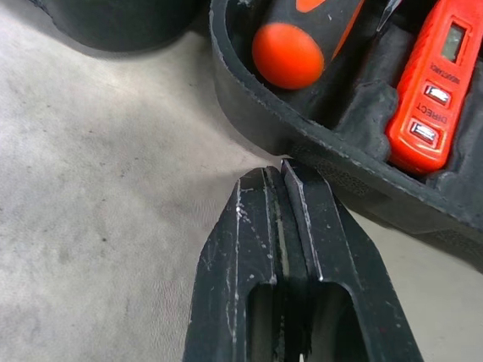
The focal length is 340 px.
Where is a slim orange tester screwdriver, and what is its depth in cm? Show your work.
Location: (436, 76)
Edge pixels: (411, 53), (472, 71)
Size in pixels = √((472 − 411)² + (71 − 53)²) = 64 px
True size ≈ 1.9 cm
Distance = focal length × true size ÷ size in pixels = 340 × 1.9 ÷ 64 = 10.1 cm
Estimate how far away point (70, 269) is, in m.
0.086
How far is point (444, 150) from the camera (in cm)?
9.2
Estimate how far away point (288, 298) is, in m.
0.059
